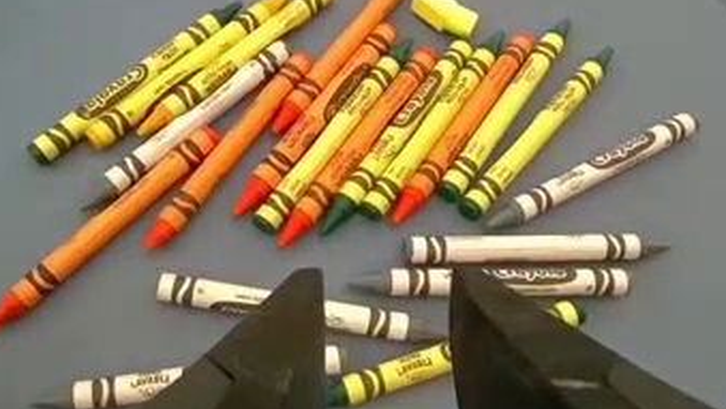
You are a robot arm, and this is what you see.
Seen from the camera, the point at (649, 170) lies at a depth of 253 millimetres.
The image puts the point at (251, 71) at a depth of 242 millimetres.
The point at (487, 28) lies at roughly 269 millimetres from the camera.
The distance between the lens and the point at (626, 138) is 257 millimetres.
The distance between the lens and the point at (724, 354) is 230 millimetres.
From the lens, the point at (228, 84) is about 239 millimetres away.
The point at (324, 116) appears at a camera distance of 241 millimetres.
